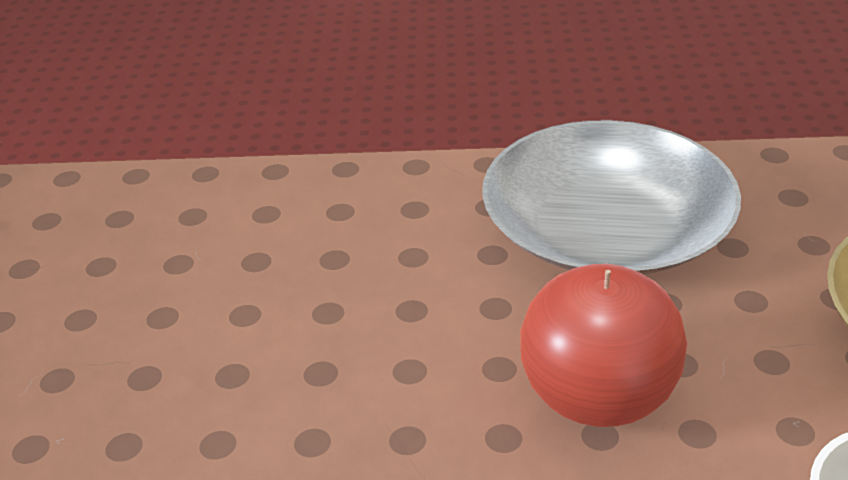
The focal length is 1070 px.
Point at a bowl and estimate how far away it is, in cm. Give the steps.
Pixel: (611, 196)
Opposite edges: (483, 188), (740, 205)
Span in pixels = √((740 − 483)² + (205 − 188)²) = 258 px
Physical span ≈ 15.7 cm
Distance from the camera = focal length × physical span ÷ span in pixels = 1070 × 15.7 ÷ 258 = 65.1 cm
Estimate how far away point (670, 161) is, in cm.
70.6
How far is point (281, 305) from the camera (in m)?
0.638
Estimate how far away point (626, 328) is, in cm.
50.6
